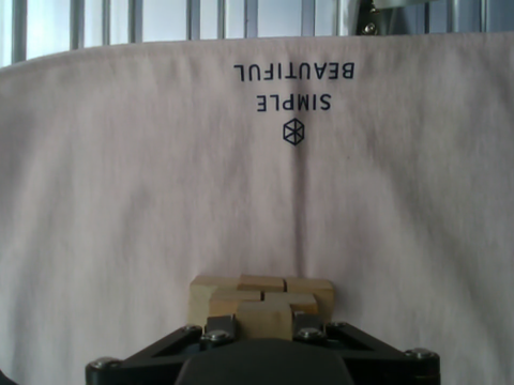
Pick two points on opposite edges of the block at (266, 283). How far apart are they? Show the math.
True size ≈ 2.9 cm
Opposite edges: (239, 282), (284, 285)
Apparent size = √((284 - 239)² + (285 - 282)²) = 45 px
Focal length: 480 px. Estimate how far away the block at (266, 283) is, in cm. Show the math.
Distance = focal length × true size / apparent size = 480 × 2.9 / 45 = 30.9 cm
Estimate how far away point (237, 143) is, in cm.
33.4
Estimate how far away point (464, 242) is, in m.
0.338
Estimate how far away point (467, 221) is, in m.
0.338
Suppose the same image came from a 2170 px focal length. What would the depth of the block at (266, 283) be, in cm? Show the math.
Distance = focal length × true size / apparent size = 2170 × 2.9 / 45 = 139.8 cm
